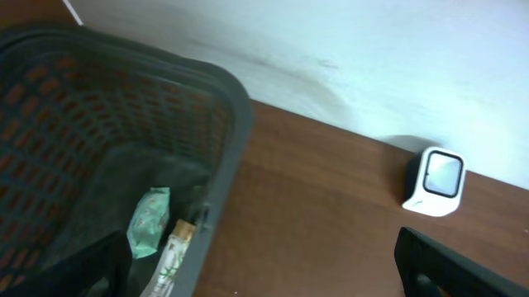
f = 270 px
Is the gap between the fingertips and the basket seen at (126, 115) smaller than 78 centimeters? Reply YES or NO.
YES
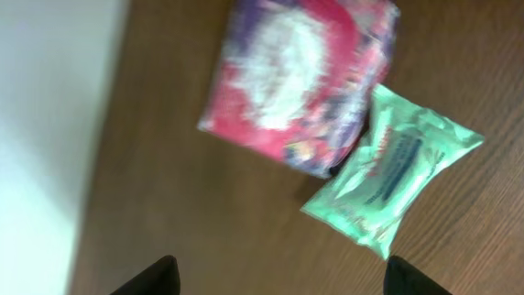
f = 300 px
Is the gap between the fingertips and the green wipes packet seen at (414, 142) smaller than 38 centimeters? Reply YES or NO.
YES
